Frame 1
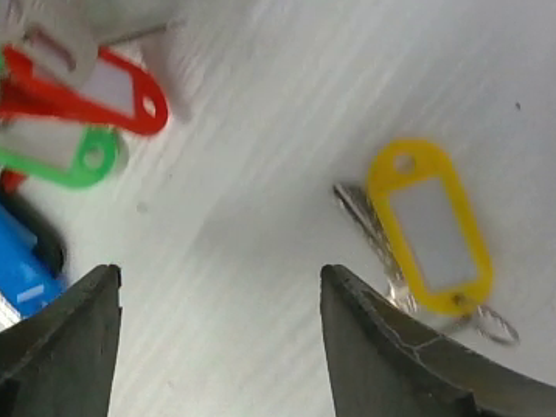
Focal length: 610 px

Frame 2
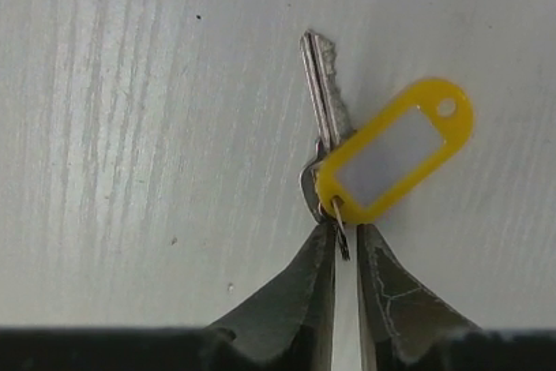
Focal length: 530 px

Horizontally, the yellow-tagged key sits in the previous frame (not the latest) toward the right.
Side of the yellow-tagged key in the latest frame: right.
